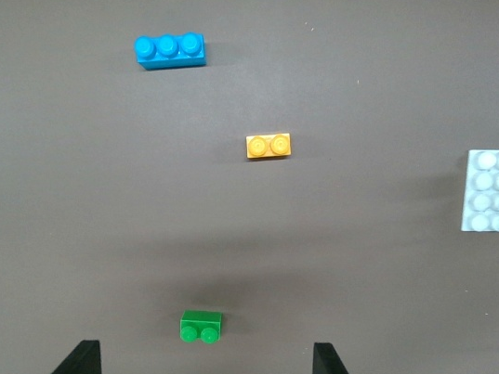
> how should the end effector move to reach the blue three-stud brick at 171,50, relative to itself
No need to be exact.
Left: 72 millimetres / up: 256 millimetres / forward: 349 millimetres
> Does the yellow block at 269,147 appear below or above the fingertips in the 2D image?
Above
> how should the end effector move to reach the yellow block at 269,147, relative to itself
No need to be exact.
Right: 64 millimetres / up: 127 millimetres / forward: 368 millimetres
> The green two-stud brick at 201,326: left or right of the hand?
Left
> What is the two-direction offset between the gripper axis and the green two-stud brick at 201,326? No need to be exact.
Left: 38 millimetres / down: 151 millimetres
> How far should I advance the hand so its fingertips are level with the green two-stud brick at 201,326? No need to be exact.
About 394 millimetres
